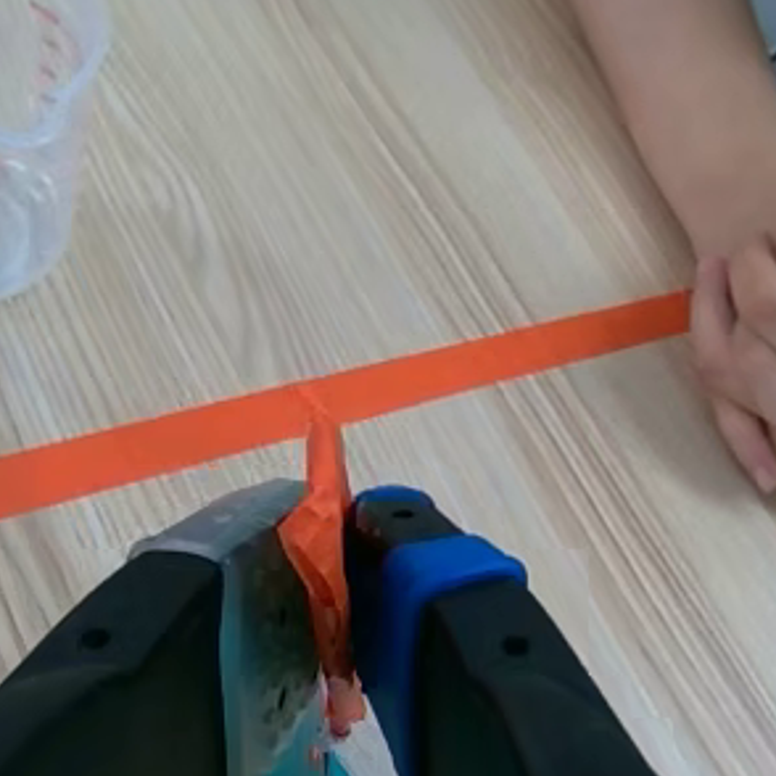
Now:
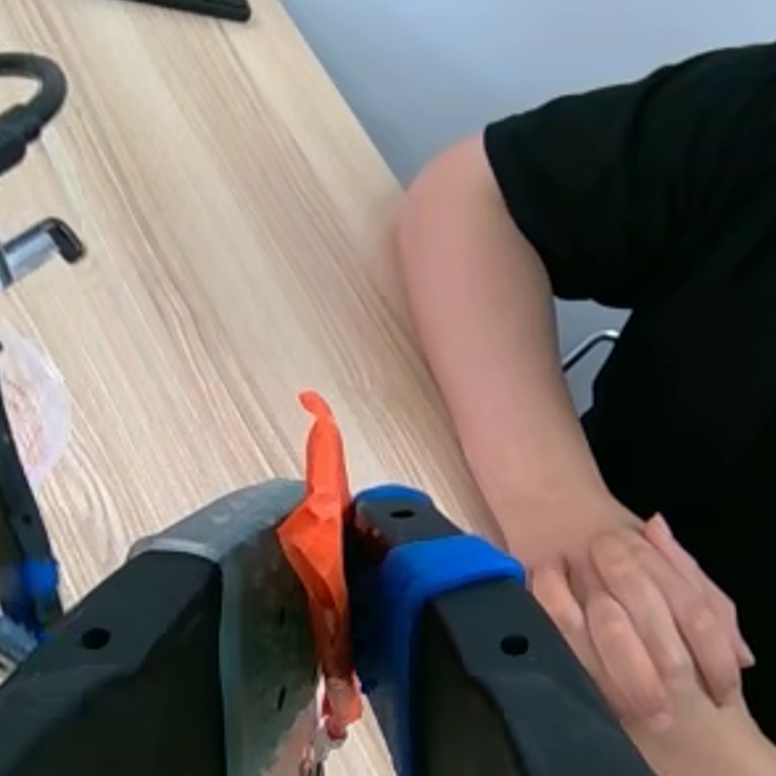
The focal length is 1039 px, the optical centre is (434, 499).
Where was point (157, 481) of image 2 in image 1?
[254, 172]
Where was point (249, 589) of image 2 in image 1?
on the gripper
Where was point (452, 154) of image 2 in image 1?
out of view
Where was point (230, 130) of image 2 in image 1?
out of view
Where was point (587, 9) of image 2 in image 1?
out of view
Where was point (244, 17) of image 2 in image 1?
out of view
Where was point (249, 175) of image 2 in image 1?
out of view
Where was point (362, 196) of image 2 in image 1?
out of view
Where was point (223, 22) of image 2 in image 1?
out of view
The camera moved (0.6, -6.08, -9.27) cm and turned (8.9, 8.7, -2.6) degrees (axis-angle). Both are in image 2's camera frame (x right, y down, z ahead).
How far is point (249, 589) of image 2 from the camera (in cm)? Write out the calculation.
Same point in image 1: it moves with the camera, so can't triangulate
Estimated depth ≈ 10.8 cm
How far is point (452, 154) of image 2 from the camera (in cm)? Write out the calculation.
Same point in image 1: out of view, so can't triangulate
Estimated depth ≈ 66.2 cm
